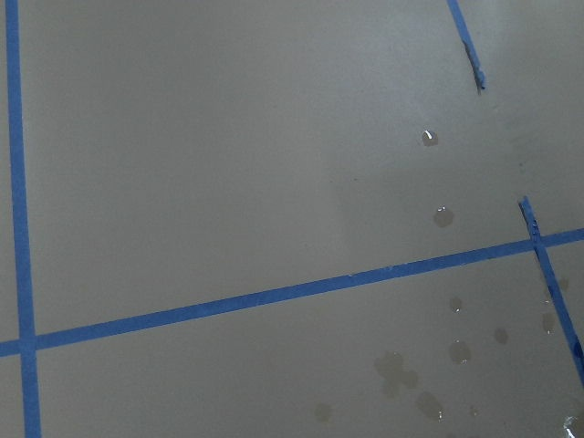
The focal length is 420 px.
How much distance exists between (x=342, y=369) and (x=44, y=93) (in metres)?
0.321

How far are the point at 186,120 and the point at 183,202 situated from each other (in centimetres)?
7.0

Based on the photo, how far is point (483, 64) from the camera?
403 millimetres

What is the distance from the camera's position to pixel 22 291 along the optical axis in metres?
0.301

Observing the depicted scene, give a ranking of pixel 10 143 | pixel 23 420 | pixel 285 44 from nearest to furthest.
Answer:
pixel 23 420
pixel 10 143
pixel 285 44

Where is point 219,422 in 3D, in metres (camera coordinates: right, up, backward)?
(-0.051, -0.140, -0.295)

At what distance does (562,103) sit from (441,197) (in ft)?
0.542

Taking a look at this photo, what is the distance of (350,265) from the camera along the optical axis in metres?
0.336

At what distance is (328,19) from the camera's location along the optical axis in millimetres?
395

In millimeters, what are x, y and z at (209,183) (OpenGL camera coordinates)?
(-66, 30, -339)

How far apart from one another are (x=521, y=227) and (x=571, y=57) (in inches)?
7.65

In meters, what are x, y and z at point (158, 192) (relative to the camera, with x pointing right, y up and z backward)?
(-0.105, 0.023, -0.333)

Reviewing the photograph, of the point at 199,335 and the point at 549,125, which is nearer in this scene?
the point at 199,335

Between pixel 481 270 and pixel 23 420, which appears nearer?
pixel 23 420

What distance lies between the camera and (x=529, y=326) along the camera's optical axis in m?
0.341

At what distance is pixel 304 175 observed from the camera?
13.83 inches

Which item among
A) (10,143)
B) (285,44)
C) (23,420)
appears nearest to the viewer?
(23,420)

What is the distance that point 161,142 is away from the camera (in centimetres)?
34.4

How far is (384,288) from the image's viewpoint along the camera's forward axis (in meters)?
0.335

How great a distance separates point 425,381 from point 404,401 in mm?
22

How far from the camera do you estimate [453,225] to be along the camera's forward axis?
35.6 cm

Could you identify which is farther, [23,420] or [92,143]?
[92,143]

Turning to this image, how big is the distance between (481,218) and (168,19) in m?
0.323
